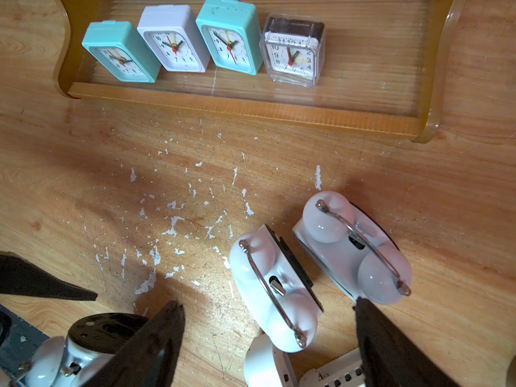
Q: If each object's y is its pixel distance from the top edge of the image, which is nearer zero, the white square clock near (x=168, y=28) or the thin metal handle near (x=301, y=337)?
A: The white square clock.
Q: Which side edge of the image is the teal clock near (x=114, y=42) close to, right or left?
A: Left.
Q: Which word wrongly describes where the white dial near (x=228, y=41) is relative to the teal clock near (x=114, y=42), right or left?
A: Left.
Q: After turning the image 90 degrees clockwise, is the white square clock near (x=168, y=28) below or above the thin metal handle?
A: Above.
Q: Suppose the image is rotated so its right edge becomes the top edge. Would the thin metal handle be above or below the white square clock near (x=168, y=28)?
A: Above.
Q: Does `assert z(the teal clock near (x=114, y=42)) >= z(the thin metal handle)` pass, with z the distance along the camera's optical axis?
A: Yes.
